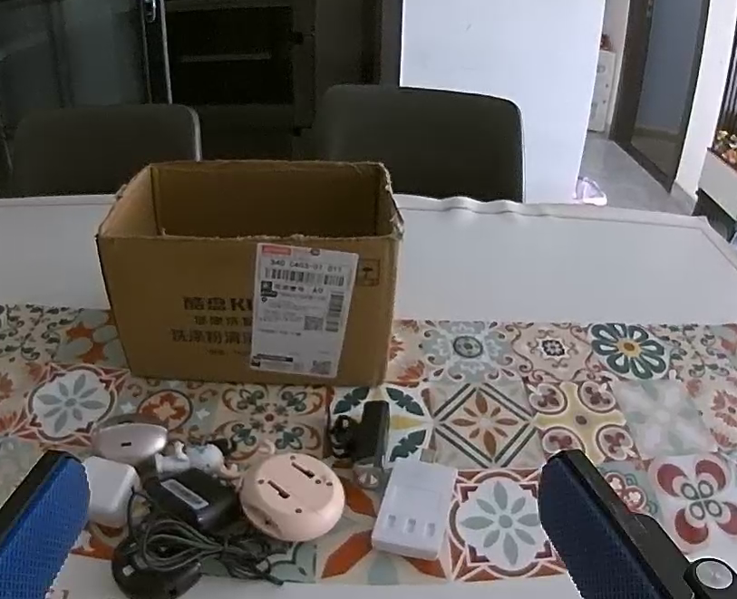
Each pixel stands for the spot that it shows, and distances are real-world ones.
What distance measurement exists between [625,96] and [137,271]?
12.518 ft

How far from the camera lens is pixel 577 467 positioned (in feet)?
0.330

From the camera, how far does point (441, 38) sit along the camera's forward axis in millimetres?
1435

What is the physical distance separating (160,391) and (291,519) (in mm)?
196

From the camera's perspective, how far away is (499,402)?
483mm

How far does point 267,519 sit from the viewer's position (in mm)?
338

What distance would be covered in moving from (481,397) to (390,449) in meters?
0.104

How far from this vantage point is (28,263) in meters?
0.627

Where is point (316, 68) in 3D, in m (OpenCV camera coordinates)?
(-0.155, -0.742, 1.684)

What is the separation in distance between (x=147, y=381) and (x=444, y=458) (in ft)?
0.888

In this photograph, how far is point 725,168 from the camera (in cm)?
221.3

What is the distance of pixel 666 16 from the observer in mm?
3050

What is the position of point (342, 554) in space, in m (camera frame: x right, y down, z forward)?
(-0.015, 0.174, 0.355)

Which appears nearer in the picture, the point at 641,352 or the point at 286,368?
the point at 286,368

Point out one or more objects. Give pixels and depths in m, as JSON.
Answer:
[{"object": "white cube charger", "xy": [109, 489], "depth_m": 0.346}, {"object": "white battery charger", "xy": [414, 521], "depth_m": 0.362}, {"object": "black plug", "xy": [367, 432], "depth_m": 0.413}, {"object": "open cardboard box", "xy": [256, 272], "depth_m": 0.407}, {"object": "pink round case", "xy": [292, 494], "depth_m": 0.353}]

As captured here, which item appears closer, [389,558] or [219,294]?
[389,558]

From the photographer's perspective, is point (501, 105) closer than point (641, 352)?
No

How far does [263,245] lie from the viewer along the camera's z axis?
0.393 m
